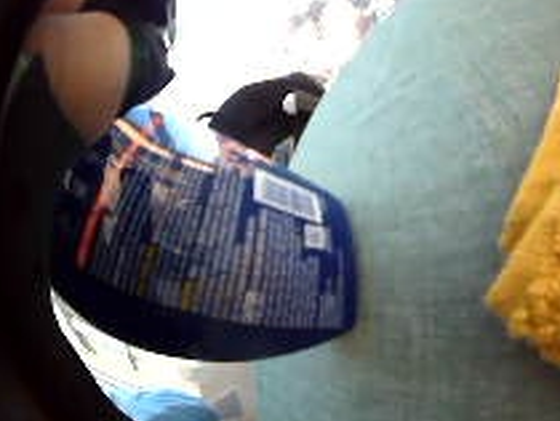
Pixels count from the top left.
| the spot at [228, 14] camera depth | 70 in |
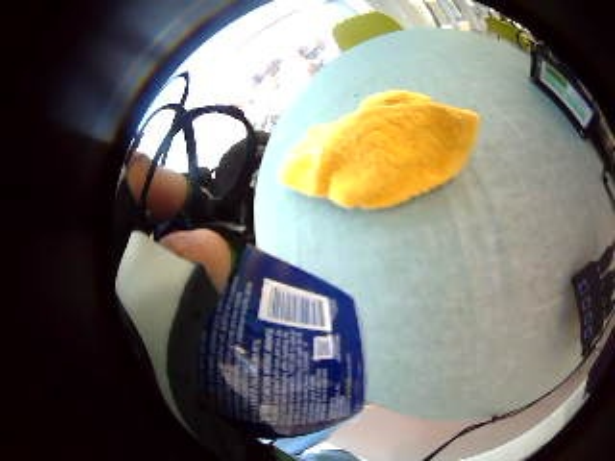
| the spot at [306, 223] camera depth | 9 in |
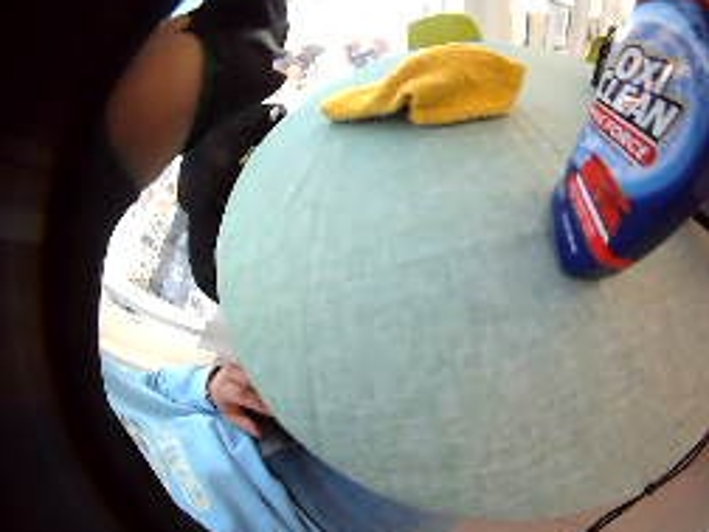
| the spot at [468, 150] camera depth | 7 in |
